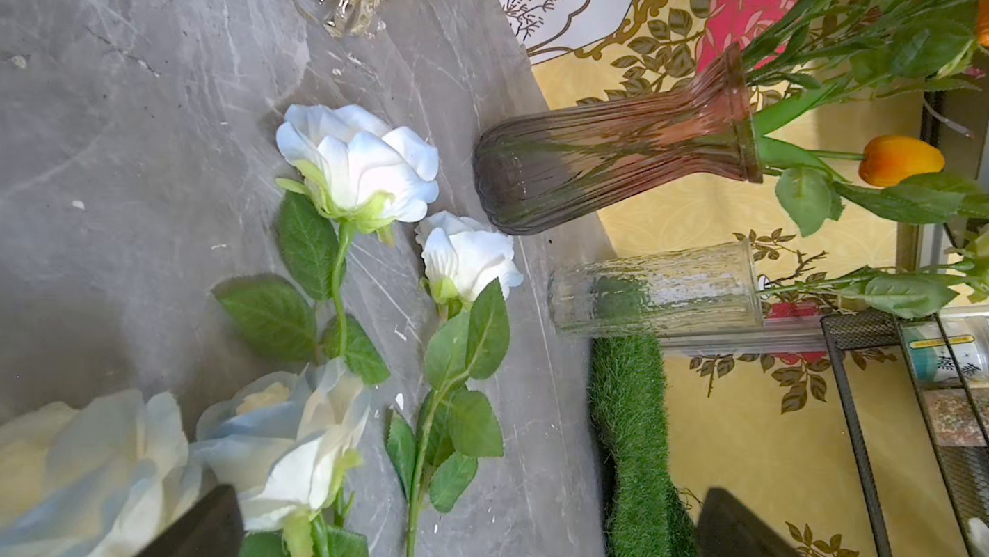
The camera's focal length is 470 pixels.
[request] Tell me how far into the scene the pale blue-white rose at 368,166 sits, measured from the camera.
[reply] 23.2 cm.
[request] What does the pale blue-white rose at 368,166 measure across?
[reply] 5.4 cm.
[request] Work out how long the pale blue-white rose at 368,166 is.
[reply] 8.9 cm.
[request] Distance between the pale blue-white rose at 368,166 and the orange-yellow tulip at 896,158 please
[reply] 35.8 cm.
